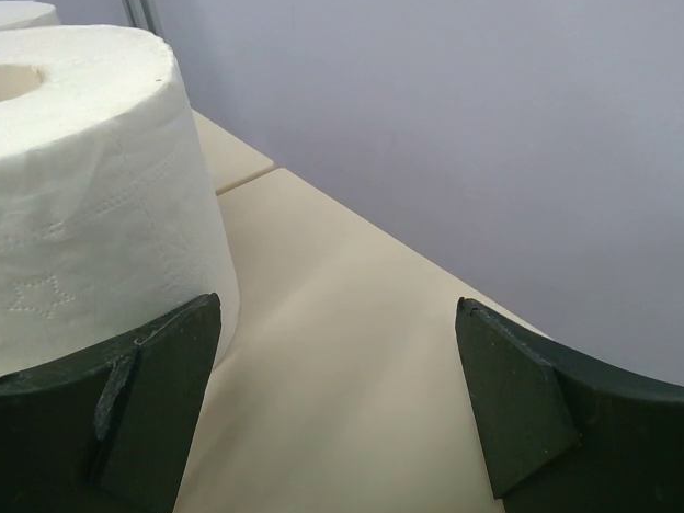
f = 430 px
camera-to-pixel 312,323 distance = 168 mm
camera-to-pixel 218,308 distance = 152 mm
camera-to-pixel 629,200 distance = 299 mm
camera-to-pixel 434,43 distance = 331 mm
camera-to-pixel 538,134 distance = 316 mm
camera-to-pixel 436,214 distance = 423 mm
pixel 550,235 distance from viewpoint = 353 mm
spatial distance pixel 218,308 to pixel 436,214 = 310 mm
